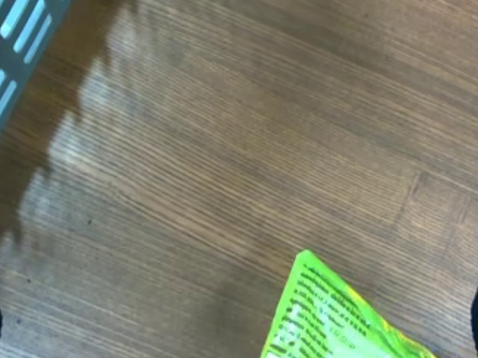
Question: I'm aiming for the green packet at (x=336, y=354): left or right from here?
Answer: Right, as far as I can tell.

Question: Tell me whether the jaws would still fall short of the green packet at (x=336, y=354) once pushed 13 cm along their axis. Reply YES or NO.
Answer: NO.

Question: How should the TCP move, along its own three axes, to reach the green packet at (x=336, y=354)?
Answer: Move the gripper 5.2 cm to the right, 14.1 cm down and 10.3 cm forward.

